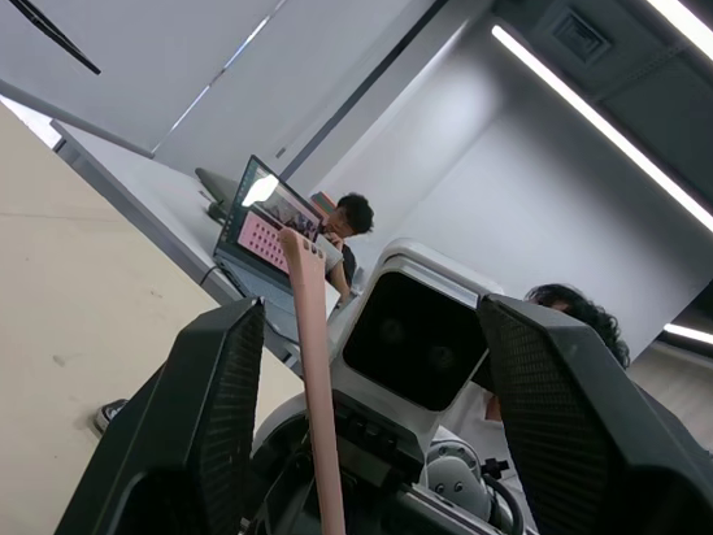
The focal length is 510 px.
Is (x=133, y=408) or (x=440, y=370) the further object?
(x=440, y=370)

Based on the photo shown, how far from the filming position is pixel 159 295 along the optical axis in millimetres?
542

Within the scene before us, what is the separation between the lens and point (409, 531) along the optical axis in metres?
0.147

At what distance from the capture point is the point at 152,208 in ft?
3.287

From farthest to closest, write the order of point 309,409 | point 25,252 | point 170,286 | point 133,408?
1. point 170,286
2. point 25,252
3. point 309,409
4. point 133,408

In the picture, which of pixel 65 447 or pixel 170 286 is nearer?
pixel 65 447

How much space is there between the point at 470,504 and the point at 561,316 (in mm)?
213

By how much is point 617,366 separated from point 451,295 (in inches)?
3.58

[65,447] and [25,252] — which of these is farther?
[25,252]

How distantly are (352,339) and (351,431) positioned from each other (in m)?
0.031

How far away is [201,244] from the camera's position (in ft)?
3.482

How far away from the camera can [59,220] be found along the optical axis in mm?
500

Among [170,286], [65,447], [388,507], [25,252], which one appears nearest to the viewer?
[388,507]

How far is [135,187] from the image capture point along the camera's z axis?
1.016 metres

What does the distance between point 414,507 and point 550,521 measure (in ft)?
0.280

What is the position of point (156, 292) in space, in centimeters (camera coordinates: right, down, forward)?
(-21.9, 2.8, 54.3)

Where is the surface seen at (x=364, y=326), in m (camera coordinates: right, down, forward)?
(0.002, 0.019, 0.168)

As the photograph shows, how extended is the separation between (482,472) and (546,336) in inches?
9.80

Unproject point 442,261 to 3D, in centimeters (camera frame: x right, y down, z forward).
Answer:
(2.8, -0.2, 17.0)

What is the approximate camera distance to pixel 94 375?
33.3cm

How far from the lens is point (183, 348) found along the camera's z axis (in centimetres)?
7.3

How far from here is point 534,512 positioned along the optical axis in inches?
3.09

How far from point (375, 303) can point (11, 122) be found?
69.2 centimetres
